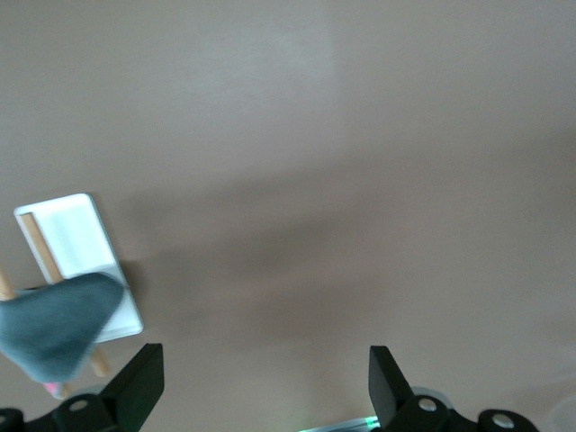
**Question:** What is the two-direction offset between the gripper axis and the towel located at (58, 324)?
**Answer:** left 273 millimetres, then down 88 millimetres

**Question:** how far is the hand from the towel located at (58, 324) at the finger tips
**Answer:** 381 millimetres

